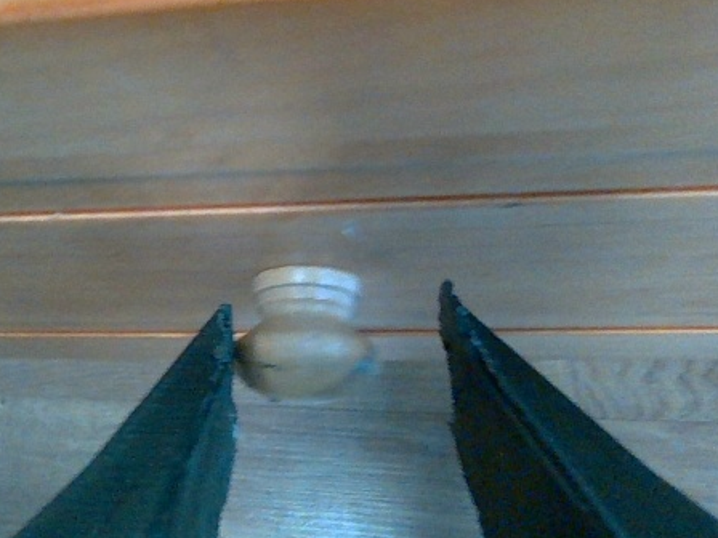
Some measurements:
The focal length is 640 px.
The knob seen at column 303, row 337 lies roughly 0.5 centimetres from the fingertips.
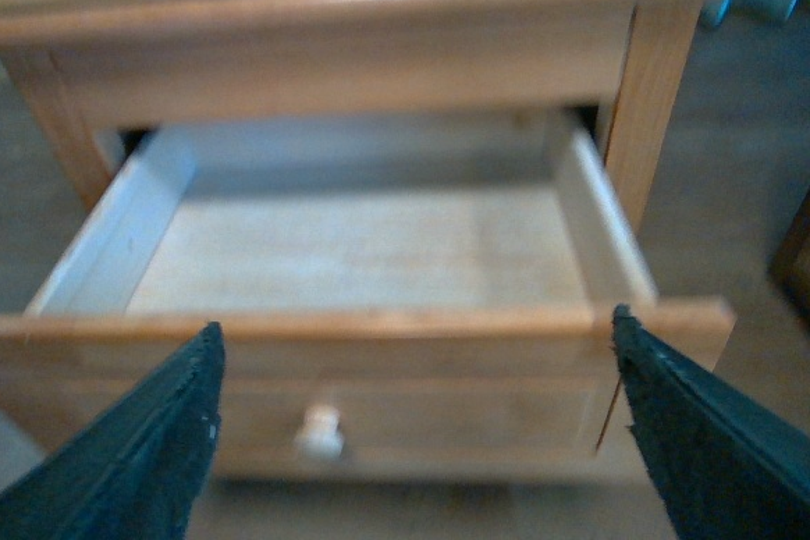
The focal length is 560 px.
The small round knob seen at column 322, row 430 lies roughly 20.6 centimetres from the fingertips.
